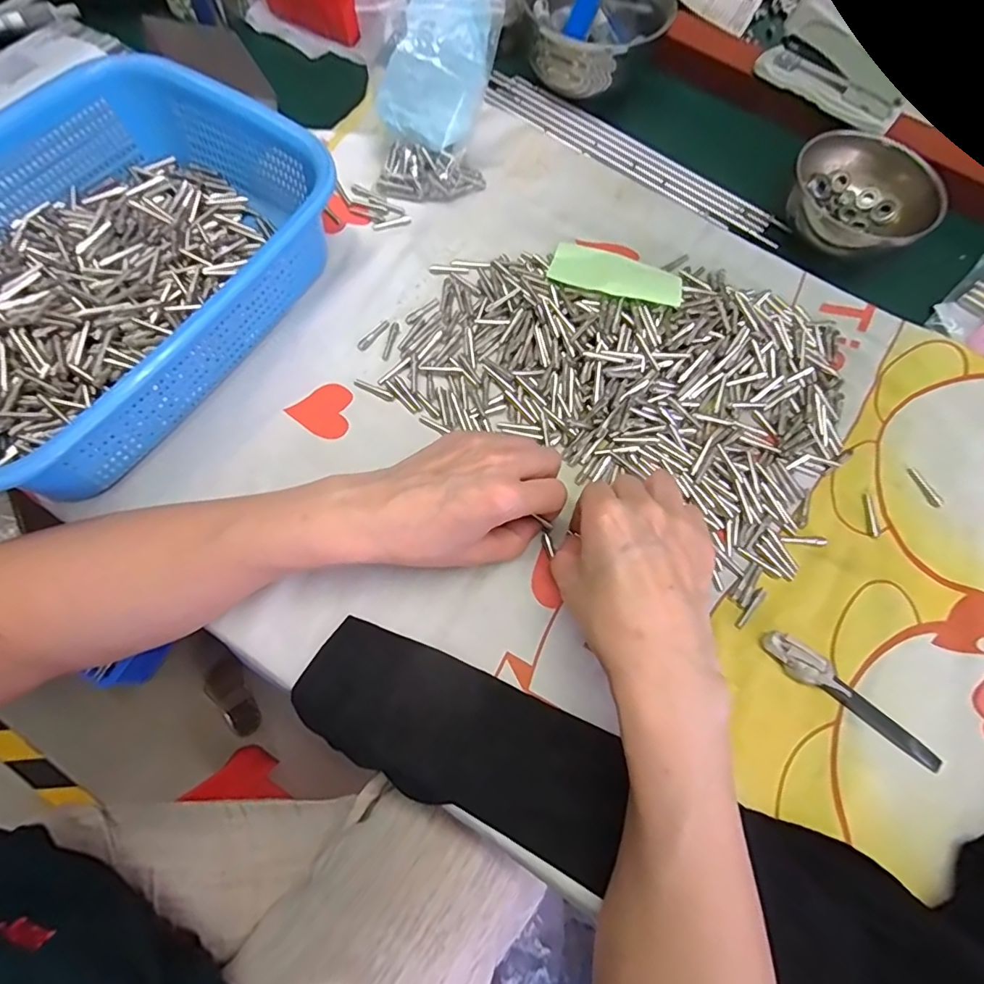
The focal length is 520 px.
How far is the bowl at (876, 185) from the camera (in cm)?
39.6
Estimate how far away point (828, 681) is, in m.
0.275
